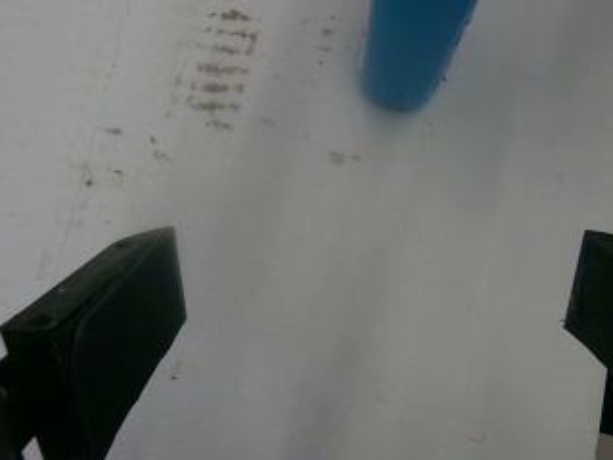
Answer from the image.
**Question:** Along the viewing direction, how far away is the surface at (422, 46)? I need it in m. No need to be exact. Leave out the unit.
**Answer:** 0.17

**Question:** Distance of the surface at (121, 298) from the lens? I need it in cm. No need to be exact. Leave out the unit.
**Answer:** 8

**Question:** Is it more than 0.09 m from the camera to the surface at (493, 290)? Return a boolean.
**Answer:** True

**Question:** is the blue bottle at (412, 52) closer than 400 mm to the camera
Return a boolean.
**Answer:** True

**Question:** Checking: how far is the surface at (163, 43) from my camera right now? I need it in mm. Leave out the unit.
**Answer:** 244

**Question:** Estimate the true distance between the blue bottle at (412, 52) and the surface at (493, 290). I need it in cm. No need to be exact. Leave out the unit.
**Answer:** 13

